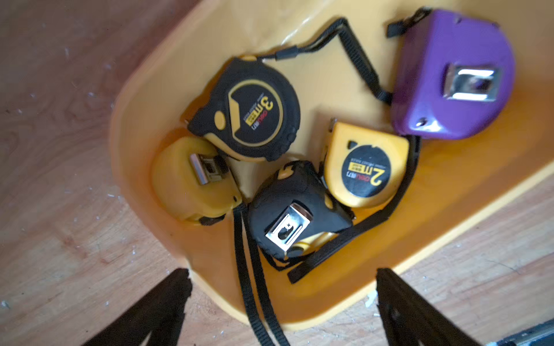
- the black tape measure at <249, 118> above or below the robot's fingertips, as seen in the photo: Above.
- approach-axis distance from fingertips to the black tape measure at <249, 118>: 5.9cm.
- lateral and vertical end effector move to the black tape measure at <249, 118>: 1.8cm left, then 6.0cm up.
